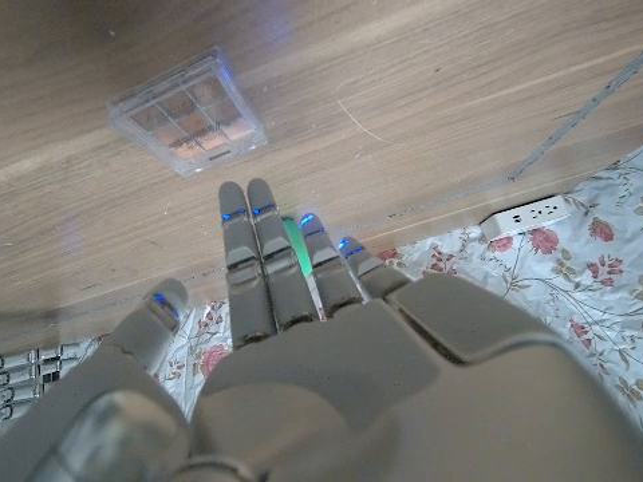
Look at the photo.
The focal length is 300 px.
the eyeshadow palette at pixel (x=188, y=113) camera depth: 6.7 inches
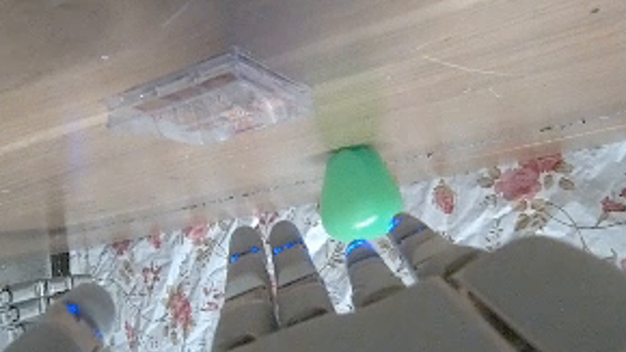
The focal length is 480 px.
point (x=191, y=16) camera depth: 6.1 inches
